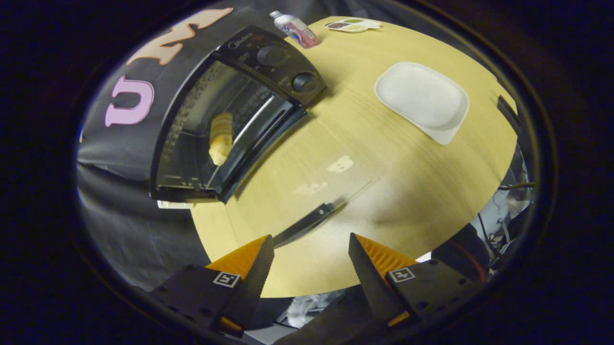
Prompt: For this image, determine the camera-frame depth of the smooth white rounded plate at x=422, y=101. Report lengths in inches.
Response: 6.5 inches

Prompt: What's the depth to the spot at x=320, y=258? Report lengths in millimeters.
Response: 238 millimeters

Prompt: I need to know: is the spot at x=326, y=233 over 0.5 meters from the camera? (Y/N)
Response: N

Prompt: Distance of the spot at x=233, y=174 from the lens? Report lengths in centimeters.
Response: 29.4 centimeters

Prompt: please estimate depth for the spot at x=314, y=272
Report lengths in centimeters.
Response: 24.0 centimeters

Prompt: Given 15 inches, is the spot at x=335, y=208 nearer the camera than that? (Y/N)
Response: Y

